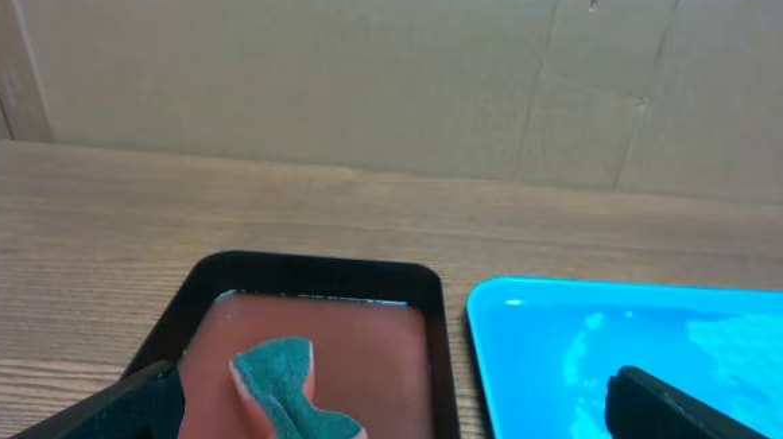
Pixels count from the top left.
Along the approach direction, how far must the gripper still advance to reach the blue tray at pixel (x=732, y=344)?

8.2 in

Right or left: which way to slide the gripper toward the blue tray?

right

